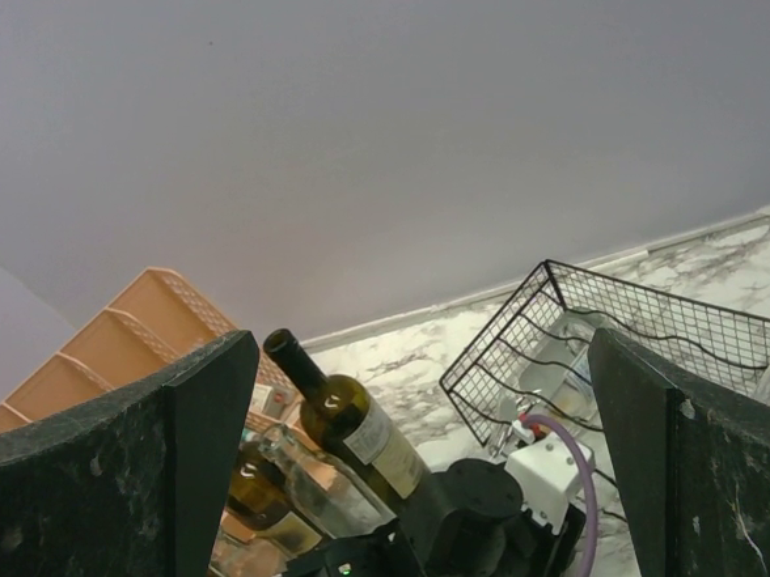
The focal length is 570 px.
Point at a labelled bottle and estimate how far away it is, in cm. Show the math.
Position in the image: (346, 423)
Edges: (316, 442), (367, 392)
Span in the image = sqrt((367 - 316)^2 + (442 - 392)^2) = 71 px
Actual span: about 6.9 cm
Distance = focal length * actual span / span in the image = 570 * 6.9 / 71 = 55.4 cm
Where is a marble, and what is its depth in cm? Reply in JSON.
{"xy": [740, 271], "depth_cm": 73.2}
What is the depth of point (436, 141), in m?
0.76
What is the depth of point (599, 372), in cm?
14.1
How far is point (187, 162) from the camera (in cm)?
79.0
